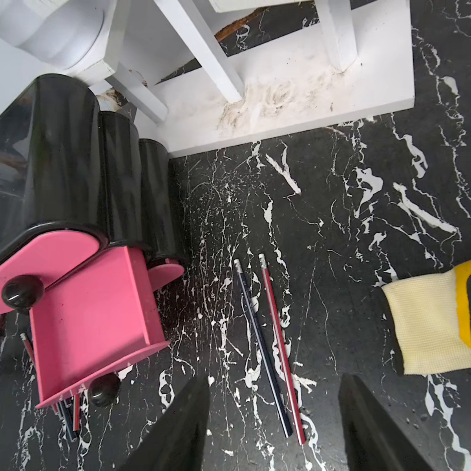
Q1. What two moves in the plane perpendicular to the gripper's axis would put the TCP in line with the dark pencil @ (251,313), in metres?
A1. left: 0.030, down: 0.124

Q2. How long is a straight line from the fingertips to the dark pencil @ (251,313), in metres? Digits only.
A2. 0.221

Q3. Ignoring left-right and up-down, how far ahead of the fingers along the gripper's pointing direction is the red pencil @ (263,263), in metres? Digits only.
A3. 0.213

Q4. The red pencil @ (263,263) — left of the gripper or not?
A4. Yep.

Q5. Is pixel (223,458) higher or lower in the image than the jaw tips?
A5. Lower.

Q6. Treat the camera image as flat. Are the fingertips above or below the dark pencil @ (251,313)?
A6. Below.

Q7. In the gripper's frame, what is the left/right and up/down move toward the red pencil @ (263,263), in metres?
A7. left: 0.016, down: 0.081

